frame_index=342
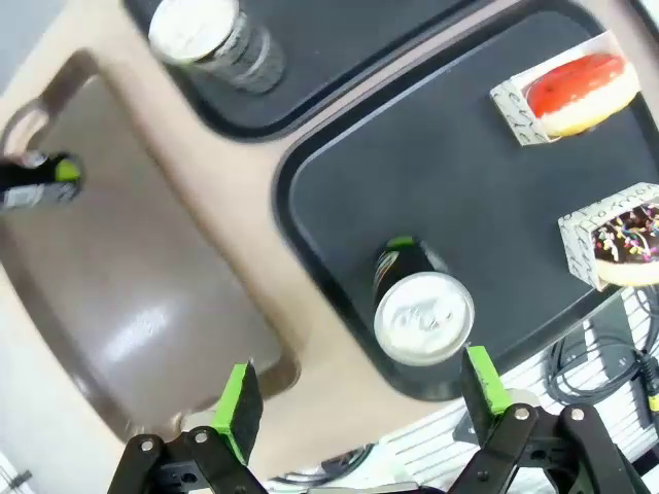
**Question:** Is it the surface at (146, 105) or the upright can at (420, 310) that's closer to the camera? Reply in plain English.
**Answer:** The upright can at (420, 310).

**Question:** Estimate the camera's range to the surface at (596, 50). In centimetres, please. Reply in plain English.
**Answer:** Roughly 19.0 cm from the viewpoint.

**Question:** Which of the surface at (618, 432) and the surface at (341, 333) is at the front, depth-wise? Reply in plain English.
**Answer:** The surface at (341, 333) is closer.

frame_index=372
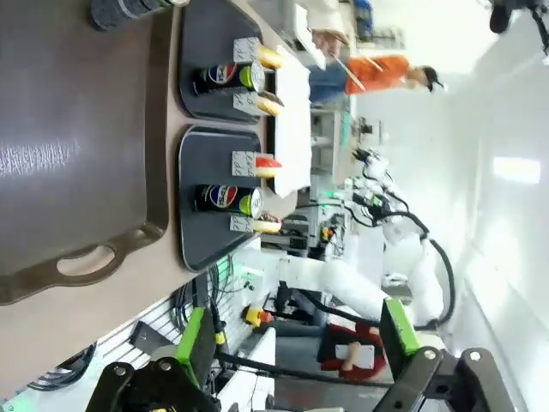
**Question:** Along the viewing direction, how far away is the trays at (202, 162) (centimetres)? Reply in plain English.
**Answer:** About 54.8 cm from the camera.

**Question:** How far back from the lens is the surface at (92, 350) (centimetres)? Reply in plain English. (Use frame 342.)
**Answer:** 37.3 cm or so.

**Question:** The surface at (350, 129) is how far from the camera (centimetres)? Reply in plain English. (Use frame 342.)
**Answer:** Depth: 28.3 cm.

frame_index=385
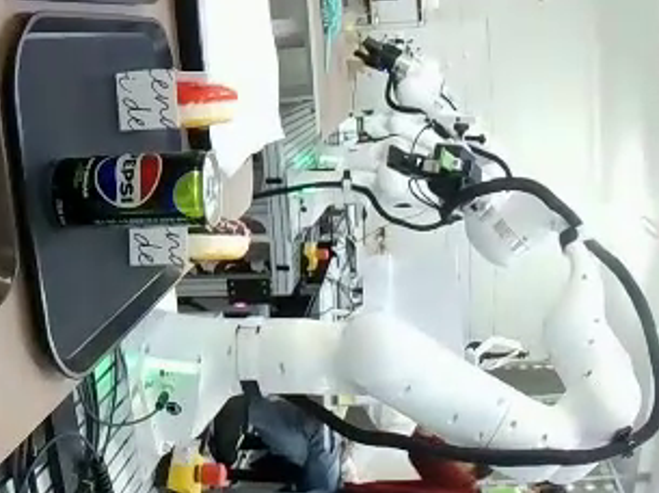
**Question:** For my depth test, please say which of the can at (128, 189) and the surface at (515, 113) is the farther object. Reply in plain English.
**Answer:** the surface at (515, 113)

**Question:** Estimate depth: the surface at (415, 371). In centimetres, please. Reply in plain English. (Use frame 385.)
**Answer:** Depth: 106.7 cm.

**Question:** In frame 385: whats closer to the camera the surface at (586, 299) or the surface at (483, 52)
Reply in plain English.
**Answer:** The nearer one is the surface at (586, 299).

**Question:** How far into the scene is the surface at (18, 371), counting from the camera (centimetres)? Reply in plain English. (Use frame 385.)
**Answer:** 47.9 cm.

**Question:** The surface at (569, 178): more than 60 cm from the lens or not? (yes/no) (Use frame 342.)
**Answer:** No.

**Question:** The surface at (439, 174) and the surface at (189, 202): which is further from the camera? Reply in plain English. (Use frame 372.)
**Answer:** The surface at (439, 174) is further.

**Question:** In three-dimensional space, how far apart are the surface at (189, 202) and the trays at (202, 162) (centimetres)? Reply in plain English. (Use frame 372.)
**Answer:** About 8.1 cm.

